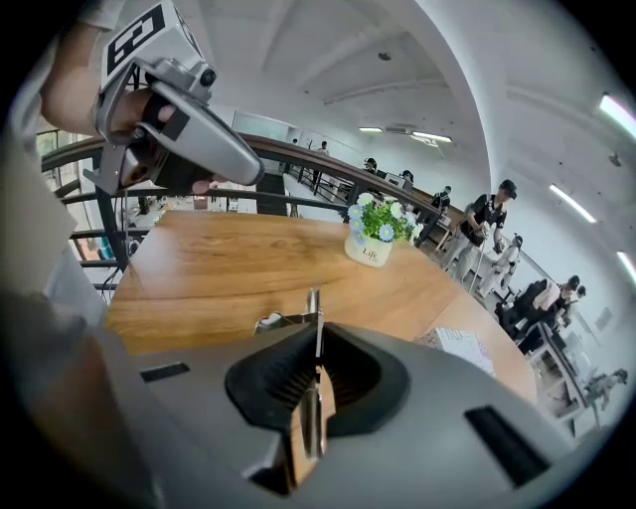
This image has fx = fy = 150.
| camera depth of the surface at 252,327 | 175 millimeters |
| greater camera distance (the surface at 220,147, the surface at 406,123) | the surface at 406,123 |
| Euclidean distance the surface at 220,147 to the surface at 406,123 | 6057 millimeters |
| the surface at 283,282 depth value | 256 millimeters |
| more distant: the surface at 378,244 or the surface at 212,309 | the surface at 378,244 |
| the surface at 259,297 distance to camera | 216 millimeters |
